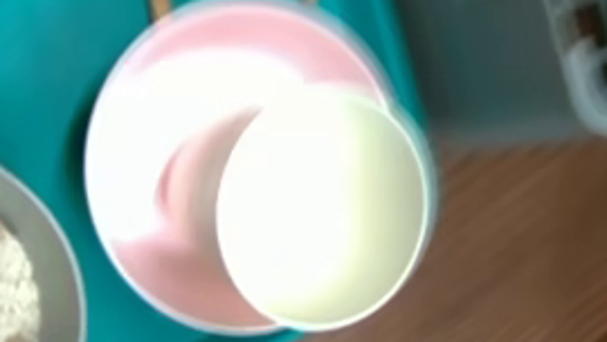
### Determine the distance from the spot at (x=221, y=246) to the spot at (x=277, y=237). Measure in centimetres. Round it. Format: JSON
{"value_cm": 3}

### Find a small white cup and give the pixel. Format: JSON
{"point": [322, 205]}

